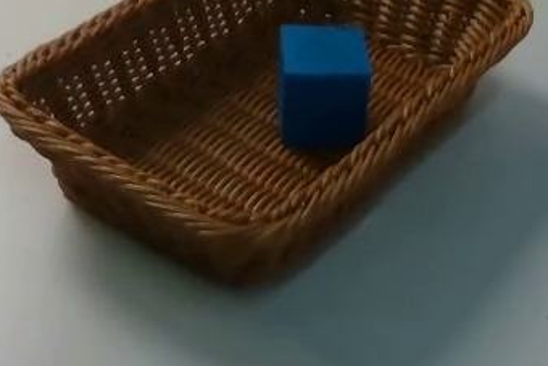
1. I'm trying to figure out the layout here. Is the blue cube @ (323,60) on the left or the right of the wicker basket @ (147,105) in the photo?
right
2. Does the blue cube @ (323,60) span less than 10 cm in width? Yes or no?
Yes
